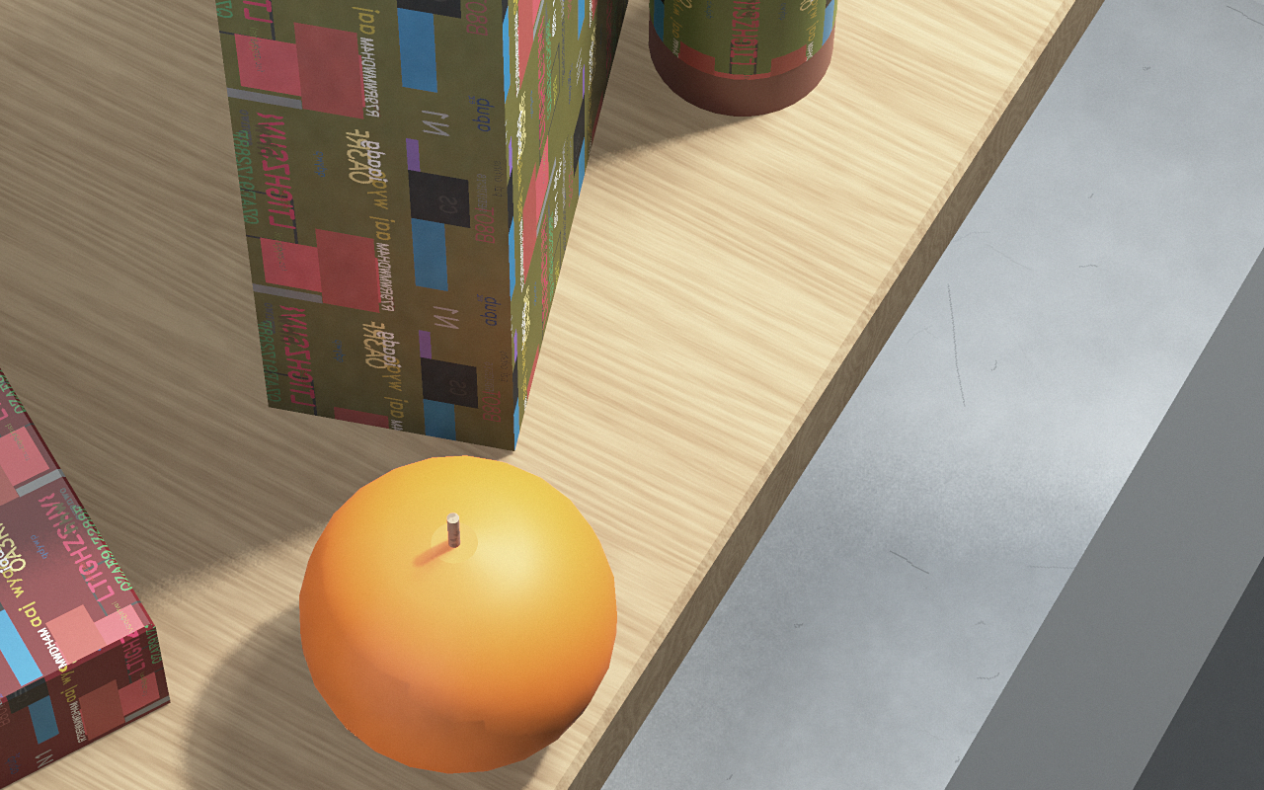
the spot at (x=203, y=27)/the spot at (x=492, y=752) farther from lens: The spot at (x=203, y=27)
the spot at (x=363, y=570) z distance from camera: 811 millimetres
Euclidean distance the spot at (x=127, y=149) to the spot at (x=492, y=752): 196 millimetres
